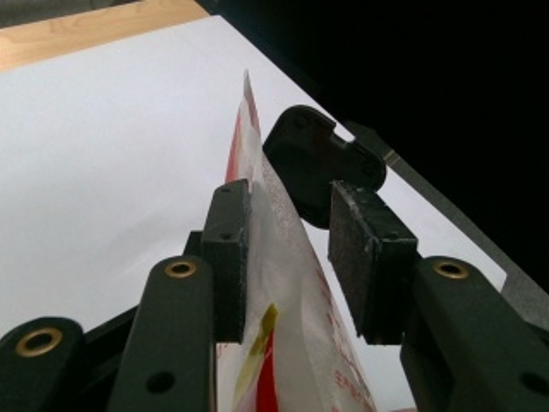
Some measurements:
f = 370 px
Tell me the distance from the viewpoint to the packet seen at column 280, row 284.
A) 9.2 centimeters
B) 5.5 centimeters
A
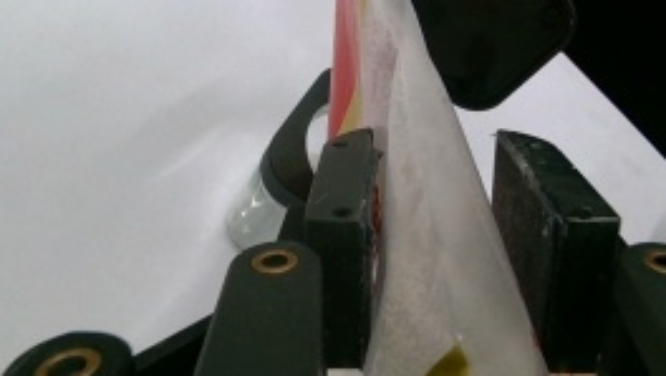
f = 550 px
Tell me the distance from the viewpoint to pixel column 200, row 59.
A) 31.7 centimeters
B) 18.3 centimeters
A
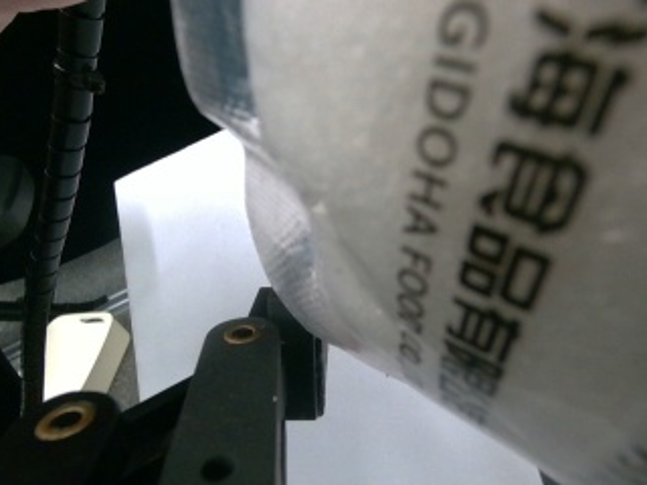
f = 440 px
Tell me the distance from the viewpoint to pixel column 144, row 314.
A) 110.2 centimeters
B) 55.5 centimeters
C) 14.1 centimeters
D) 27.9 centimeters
D
